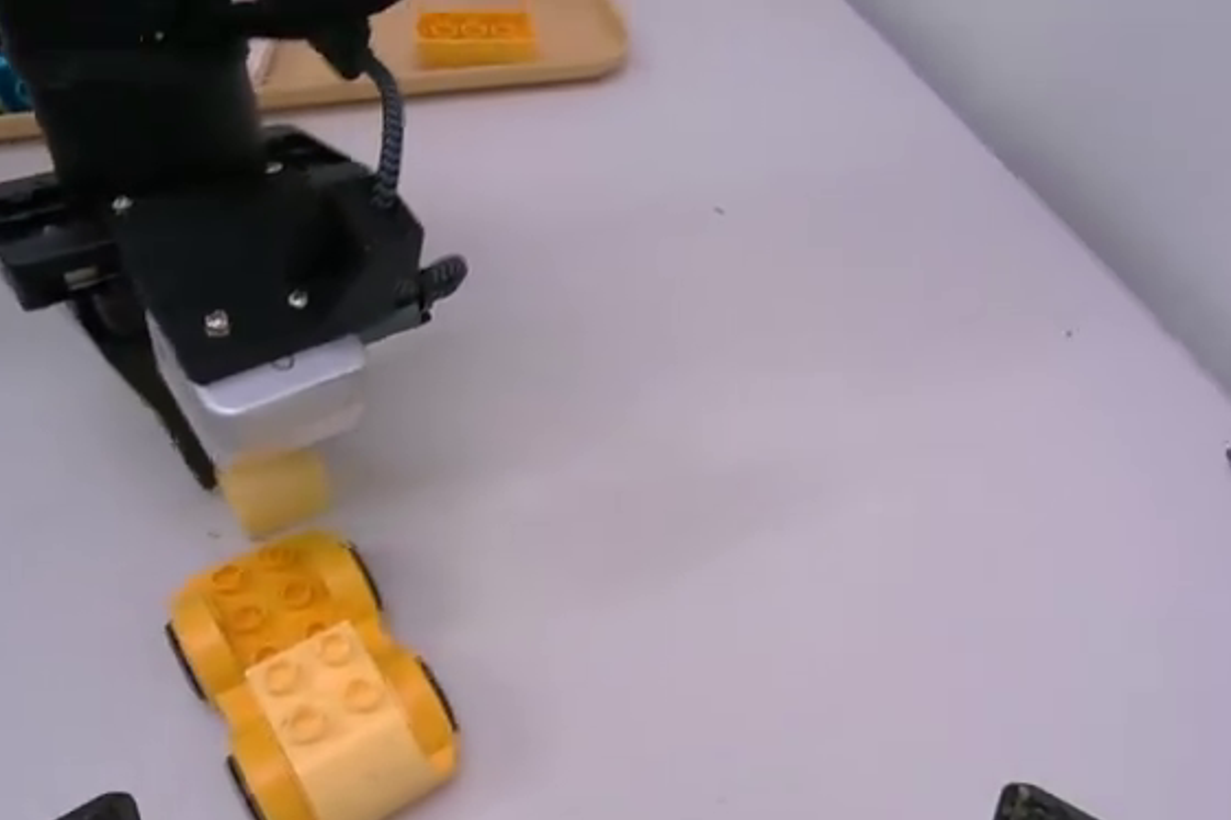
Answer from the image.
Query: Hey, how wide's the small yellow studded plastic block near (339, 722) (mm)?
Result: 56 millimeters, roughly.
Query: How far does the camera sit from the small yellow studded plastic block near (339, 722) (mm)?
Result: Approximately 228 millimeters.
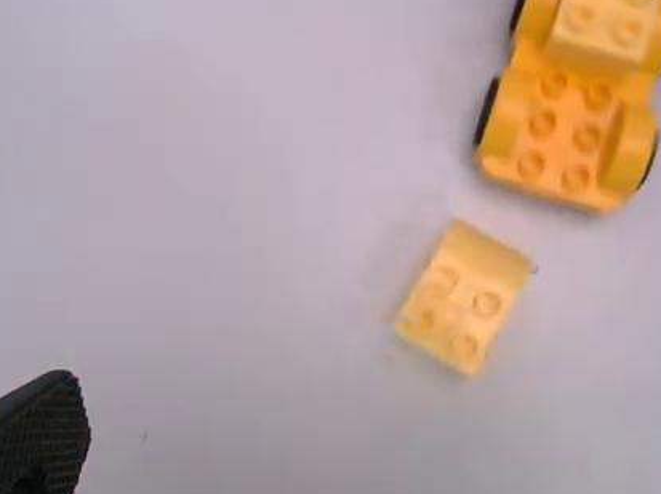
Query: Hey, how wide's the block near (456, 309) (mm)?
Result: 31 millimeters, roughly.
Query: How far does the camera sit from the block near (456, 309) (mm)?
Result: Approximately 206 millimeters.
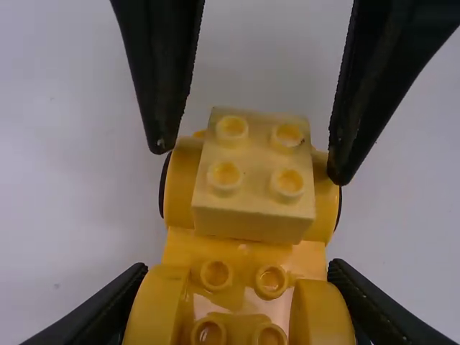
Query: Hey, how wide's the yellow block near (254, 190) (mm)?
Result: 32 millimeters, roughly.
Query: How far does the camera sit from the yellow block near (254, 190) (mm)?
Result: Approximately 76 millimeters.
